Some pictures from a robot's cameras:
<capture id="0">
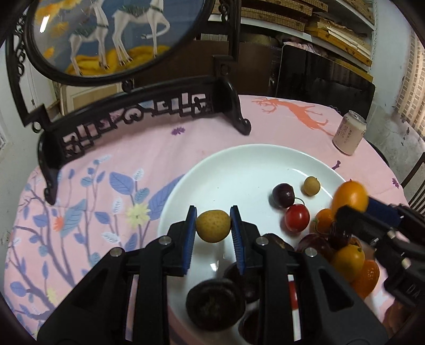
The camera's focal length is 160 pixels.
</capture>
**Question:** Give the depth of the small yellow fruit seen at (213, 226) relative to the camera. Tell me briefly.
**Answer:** About 10.4cm from the camera.

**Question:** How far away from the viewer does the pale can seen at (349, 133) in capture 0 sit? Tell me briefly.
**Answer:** That's 25.0cm.

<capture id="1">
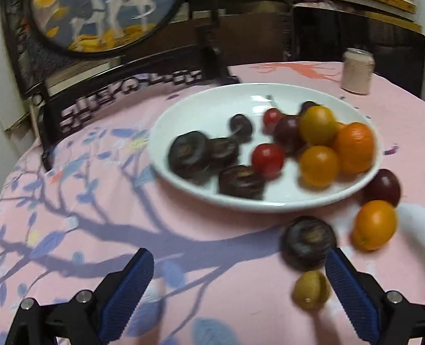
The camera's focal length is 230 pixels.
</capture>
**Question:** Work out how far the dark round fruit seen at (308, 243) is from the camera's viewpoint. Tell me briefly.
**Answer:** Somewhere near 13.6cm.

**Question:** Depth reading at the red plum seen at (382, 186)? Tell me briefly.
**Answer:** It's about 15.0cm away.

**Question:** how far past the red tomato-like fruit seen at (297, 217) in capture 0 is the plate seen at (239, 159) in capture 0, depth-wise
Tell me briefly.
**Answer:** It's 6.0cm farther away.

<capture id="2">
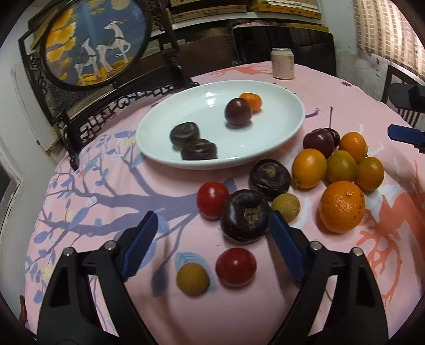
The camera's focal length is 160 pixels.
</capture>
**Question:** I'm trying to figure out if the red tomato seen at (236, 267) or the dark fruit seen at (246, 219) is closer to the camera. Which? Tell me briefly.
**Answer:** It looks like the red tomato is nearer.

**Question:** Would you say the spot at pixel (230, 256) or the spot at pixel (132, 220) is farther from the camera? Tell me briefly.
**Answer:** The spot at pixel (132, 220) sits farther back.

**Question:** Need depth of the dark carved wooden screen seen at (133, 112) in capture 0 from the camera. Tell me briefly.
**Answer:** About 24.1cm.

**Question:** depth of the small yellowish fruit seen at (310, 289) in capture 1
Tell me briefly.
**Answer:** The depth is 11.5cm.

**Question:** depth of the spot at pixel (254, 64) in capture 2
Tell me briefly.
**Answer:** 53.7cm from the camera.

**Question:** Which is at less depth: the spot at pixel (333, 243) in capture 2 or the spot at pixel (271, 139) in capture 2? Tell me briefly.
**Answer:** The nearer one is the spot at pixel (333, 243) in capture 2.

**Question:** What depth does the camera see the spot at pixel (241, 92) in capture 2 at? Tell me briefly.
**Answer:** The depth is 30.2cm.

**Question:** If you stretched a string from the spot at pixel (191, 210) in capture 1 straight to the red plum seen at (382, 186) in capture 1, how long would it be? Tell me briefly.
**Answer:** I'd say 16.7cm.

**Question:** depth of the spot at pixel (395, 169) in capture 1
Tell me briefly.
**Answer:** About 19.7cm.

